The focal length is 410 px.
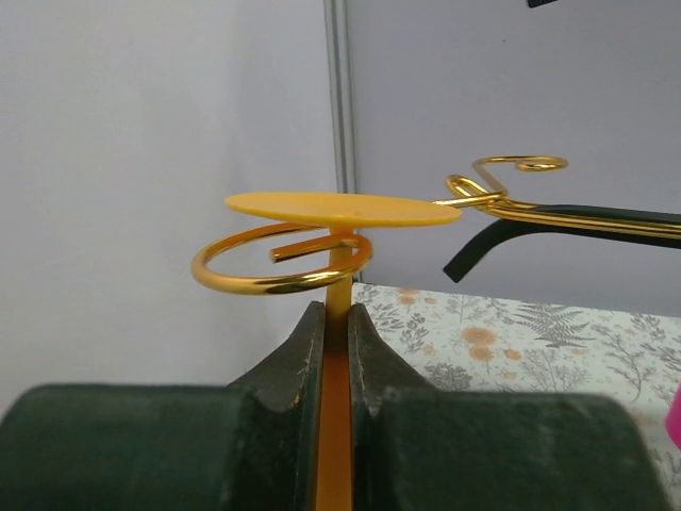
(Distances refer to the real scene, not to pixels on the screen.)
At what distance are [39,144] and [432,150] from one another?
21.71 inches

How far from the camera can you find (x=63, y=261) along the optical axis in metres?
0.283

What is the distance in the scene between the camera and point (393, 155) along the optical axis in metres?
0.708

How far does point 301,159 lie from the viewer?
0.603 metres

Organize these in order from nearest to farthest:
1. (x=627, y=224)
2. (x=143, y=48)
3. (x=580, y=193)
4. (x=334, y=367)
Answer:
(x=334, y=367) → (x=627, y=224) → (x=143, y=48) → (x=580, y=193)

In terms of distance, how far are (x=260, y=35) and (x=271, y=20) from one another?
3.9 centimetres

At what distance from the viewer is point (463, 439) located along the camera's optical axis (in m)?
0.032

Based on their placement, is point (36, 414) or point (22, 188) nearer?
point (36, 414)

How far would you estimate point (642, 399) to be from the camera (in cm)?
43.6

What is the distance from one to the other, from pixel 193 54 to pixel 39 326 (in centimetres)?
26.7

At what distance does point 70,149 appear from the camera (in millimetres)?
281

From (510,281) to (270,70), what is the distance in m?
0.511

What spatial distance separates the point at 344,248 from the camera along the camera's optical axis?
0.132 m

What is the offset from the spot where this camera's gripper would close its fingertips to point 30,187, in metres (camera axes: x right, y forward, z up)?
(-0.195, 0.110, 0.065)

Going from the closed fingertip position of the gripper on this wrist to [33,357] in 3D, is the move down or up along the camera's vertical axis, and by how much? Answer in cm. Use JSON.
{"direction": "down", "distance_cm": 4.5}

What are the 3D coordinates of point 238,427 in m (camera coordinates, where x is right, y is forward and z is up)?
(-0.009, 0.034, -0.014)

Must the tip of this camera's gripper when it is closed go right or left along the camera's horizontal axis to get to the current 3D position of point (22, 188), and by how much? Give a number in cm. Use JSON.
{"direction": "left", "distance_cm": 19.6}

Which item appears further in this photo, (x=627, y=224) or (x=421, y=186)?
(x=421, y=186)

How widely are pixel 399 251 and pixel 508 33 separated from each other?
38.4 cm

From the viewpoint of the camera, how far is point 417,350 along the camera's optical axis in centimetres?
54.7

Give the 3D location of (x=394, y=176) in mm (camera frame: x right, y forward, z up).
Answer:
(89, 721, 148)

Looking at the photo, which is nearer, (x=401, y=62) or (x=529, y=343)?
(x=529, y=343)

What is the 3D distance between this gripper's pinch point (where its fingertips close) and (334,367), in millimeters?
35

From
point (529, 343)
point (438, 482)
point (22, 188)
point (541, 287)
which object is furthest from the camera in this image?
point (541, 287)

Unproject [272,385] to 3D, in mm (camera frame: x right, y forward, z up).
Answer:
(-13, 77, -23)

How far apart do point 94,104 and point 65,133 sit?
32 mm

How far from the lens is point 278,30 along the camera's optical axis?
0.516 meters
